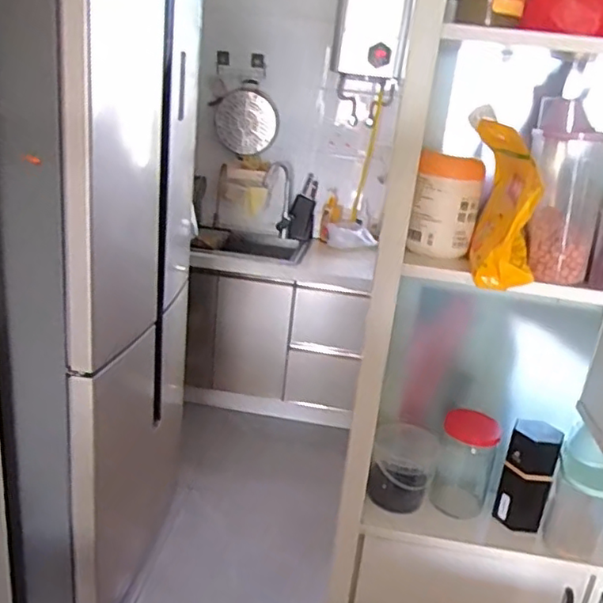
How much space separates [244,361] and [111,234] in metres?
1.170

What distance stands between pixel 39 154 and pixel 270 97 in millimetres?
1377

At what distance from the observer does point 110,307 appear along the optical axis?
146.7cm

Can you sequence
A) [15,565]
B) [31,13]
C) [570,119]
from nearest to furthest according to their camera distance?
[570,119], [31,13], [15,565]

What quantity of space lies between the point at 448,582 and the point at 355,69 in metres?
1.921

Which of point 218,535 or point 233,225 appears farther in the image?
point 233,225

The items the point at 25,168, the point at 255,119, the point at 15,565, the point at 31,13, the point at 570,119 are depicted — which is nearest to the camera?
the point at 570,119

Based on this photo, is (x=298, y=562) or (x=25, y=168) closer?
(x=25, y=168)

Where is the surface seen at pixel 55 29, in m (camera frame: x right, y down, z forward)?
(-0.422, -0.466, 1.023)

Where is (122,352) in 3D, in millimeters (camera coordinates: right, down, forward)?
(-436, 124, 1454)

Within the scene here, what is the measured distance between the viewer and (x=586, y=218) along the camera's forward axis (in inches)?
32.93

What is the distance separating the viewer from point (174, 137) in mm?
1549

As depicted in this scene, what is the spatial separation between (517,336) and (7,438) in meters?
1.123

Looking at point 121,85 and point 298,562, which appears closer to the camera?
point 121,85

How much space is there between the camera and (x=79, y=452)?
1372 mm

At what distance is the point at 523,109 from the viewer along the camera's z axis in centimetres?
92.2

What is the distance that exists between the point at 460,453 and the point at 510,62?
2.101 ft

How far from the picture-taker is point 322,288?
245.6 cm

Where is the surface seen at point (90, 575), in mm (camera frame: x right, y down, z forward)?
(-541, 704, 1538)

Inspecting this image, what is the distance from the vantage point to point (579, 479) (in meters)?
0.971

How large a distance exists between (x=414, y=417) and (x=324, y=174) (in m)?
1.631

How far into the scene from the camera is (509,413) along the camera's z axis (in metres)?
1.119

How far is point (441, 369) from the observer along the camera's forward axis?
1133mm
